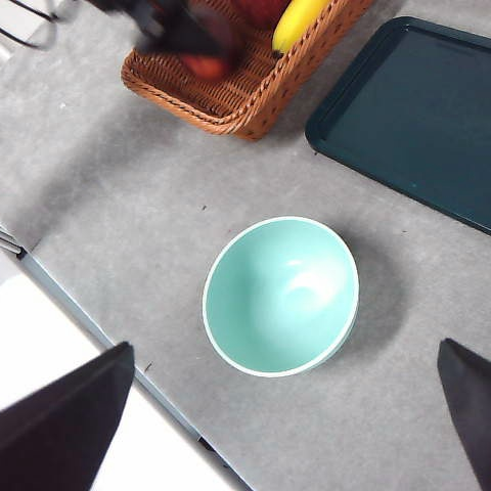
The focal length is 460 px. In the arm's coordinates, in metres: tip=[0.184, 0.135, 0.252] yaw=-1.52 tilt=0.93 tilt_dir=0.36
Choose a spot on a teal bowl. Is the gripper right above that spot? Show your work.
Teal bowl: at (281, 285)
Going straight down, the gripper lands at: (413, 442)
Offset right in the image ≈ -0.092 m
Offset up in the image ≈ 0.123 m
Image right, in the arm's axes = (cos(yaw), sin(yaw)) = (cos(-1.52), sin(-1.52)) = (0.051, -0.999)
Image up, in the arm's axes = (-sin(yaw), cos(yaw)) = (0.999, 0.051)
Move = offset right × image right + offset up × image up = -0.092 × (0.051, -0.999) + 0.123 × (0.999, 0.051) = (0.118, 0.098) m
New position = tip + move = (0.184, 0.135) + (0.118, 0.098) = (0.302, 0.233) m
Length of the move = √(0.118² + 0.098²) = 0.153 m
Lined up (within 0.02 m)? 0.153 ≥ 0.02, so no
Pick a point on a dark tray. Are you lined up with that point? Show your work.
Dark tray: at (479, 127)
Going straight down, the gripper lands at: (413, 442)
Offset right in the image ≈ 0.085 m
Offset up in the image ≈ 0.236 m
Image right, in the arm's axes = (cos(yaw), sin(yaw)) = (cos(-1.52), sin(-1.52)) = (0.051, -0.999)
Image up, in the arm's axes = (-sin(yaw), cos(yaw)) = (0.999, 0.051)
Move = offset right × image right + offset up × image up = 0.085 × (0.051, -0.999) + 0.236 × (0.999, 0.051) = (0.240, -0.073) m
New position = tip + move = (0.184, 0.135) + (0.240, -0.073) = (0.424, 0.062) m
Length of the move = √(0.240² + (-0.073)²) = 0.251 m
Lined up (within 0.02 m)? 0.251 ≥ 0.02, so no
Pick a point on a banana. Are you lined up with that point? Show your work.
Banana: at (295, 25)
Going straight down, the gripper lands at: (413, 442)
Offset right in the image ≈ -0.054 m
Offset up in the image ≈ 0.360 m
Image right, in the arm's axes = (cos(yaw), sin(yaw)) = (cos(-1.52), sin(-1.52)) = (0.051, -0.999)
Image up, in the arm's axes = (-sin(yaw), cos(yaw)) = (0.999, 0.051)
Move = offset right × image right + offset up × image up = -0.054 × (0.051, -0.999) + 0.360 × (0.999, 0.051) = (0.357, 0.072) m
New position = tip + move = (0.184, 0.135) + (0.357, 0.072) = (0.541, 0.207) m
Length of the move = √(0.357² + 0.072²) = 0.364 m
Lined up (within 0.02 m)? 0.364 ≥ 0.02, so no
